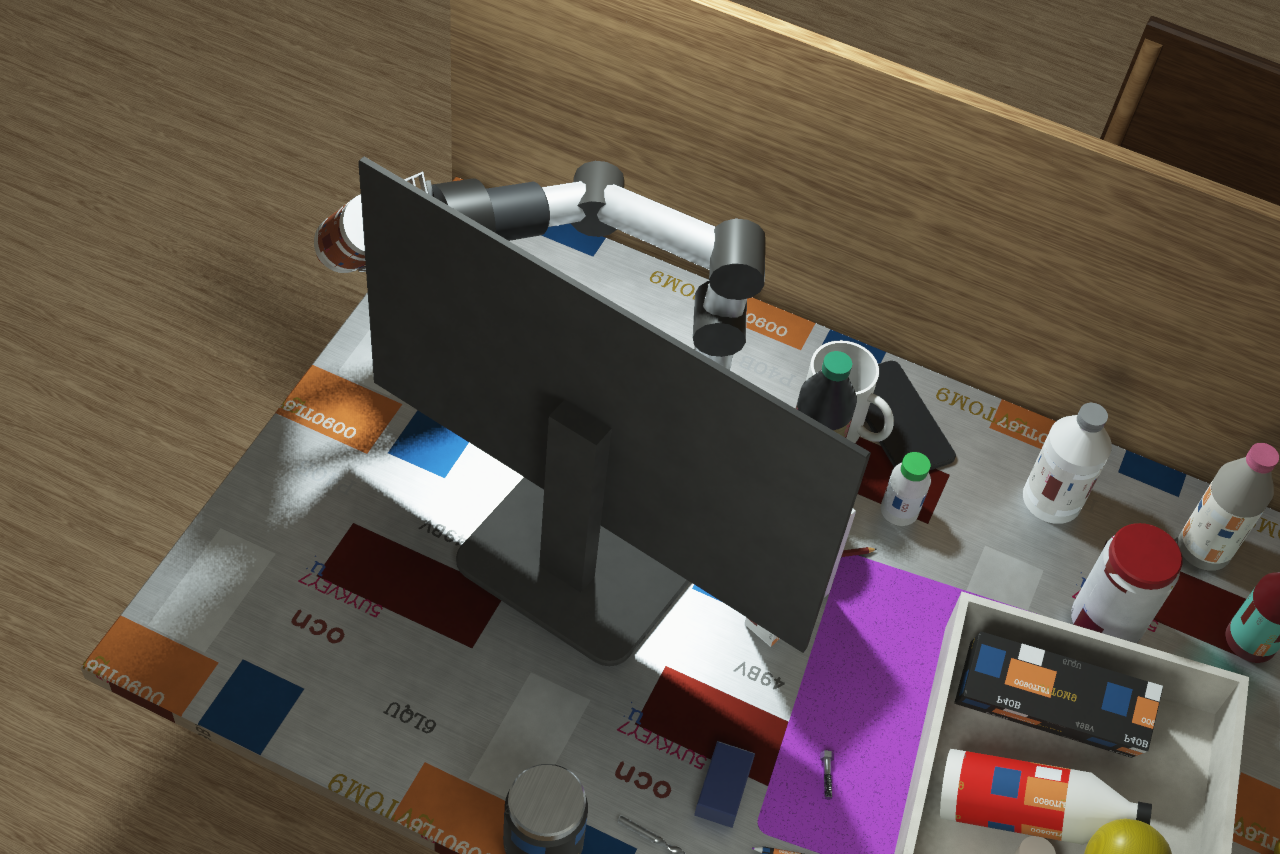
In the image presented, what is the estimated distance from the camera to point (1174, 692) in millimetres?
1815

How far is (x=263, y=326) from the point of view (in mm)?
3199

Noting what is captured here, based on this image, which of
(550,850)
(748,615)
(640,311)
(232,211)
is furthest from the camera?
(232,211)

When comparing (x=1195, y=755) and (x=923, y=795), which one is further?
(x=1195, y=755)

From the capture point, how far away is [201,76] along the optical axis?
3.565 m

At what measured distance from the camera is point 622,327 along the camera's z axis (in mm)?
1520

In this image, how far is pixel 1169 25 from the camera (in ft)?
8.503

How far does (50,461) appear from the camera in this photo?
298.9 cm

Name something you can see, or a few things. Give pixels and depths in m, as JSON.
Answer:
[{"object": "jar", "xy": [545, 812], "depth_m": 1.598}]

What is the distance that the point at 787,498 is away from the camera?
1546 mm

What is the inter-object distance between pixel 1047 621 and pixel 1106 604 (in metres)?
0.066

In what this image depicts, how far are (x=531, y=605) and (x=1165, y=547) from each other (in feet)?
2.147

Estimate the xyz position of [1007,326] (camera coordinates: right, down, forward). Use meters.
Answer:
(0.417, -0.114, 1.976)

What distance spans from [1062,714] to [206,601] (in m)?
0.881

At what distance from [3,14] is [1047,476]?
2.632 m

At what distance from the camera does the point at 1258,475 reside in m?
1.815

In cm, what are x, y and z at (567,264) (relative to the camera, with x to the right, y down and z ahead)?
(-8.8, -19.8, 212.4)

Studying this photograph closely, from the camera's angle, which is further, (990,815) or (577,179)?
(577,179)
